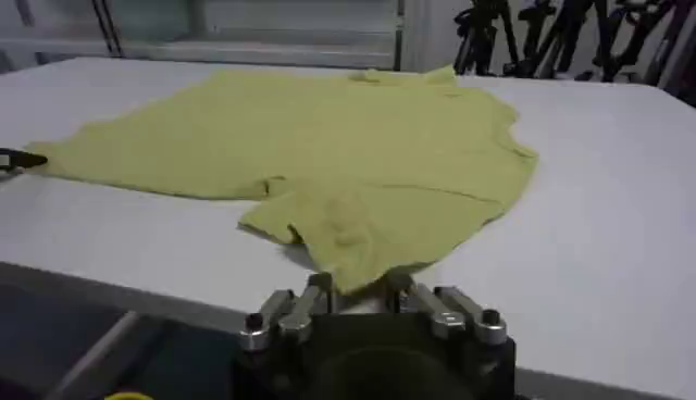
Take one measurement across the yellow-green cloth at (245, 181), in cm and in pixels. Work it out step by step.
Real size: about 42.9 cm
Edge pixels: (84, 181), (526, 181)
Size in the image = 526 - 84 = 442 px
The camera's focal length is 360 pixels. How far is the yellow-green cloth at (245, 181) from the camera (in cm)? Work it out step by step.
Depth = focal length * real size / size in the image = 360 * 42.9 / 442 = 34.9 cm
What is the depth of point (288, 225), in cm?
27.1
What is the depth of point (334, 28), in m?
1.434
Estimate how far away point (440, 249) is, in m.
0.257
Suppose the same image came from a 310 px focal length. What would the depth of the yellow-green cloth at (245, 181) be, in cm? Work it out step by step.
Depth = focal length * real size / size in the image = 310 * 42.9 / 442 = 30.1 cm
